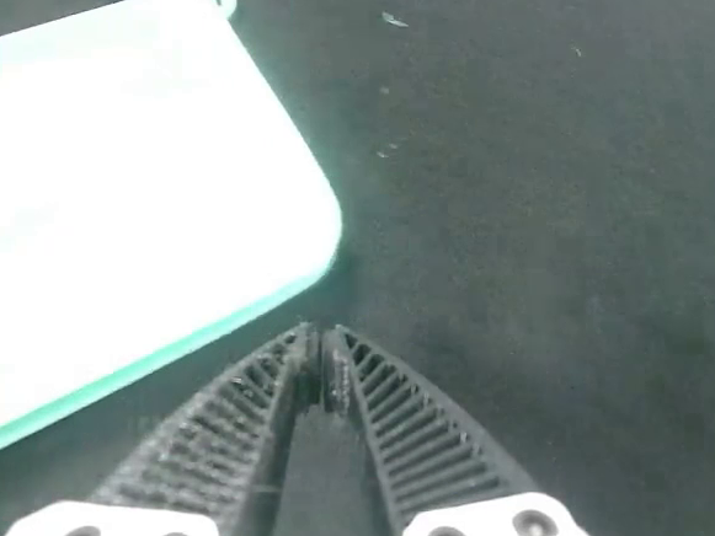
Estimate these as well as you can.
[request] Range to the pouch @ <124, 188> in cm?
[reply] The camera's distance to the pouch @ <124, 188> comes out to 20.2cm.
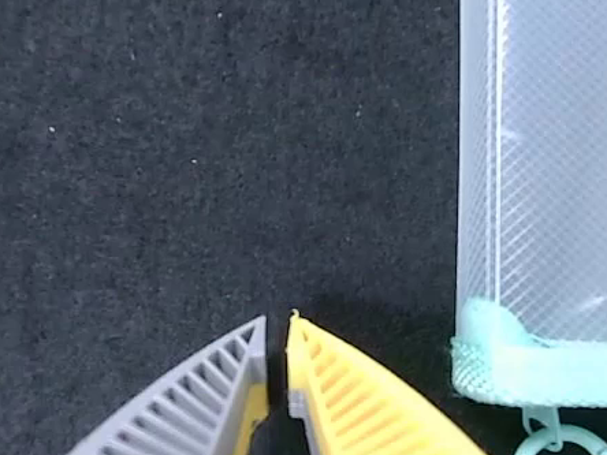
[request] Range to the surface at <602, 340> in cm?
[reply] The camera's distance to the surface at <602, 340> comes out to 13.3cm.
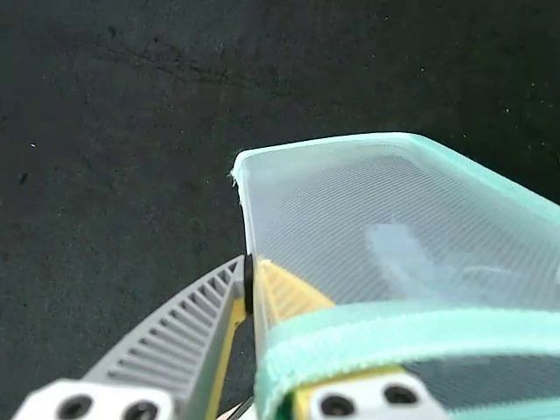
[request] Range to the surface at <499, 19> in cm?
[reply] The camera's distance to the surface at <499, 19> comes out to 25.7cm.
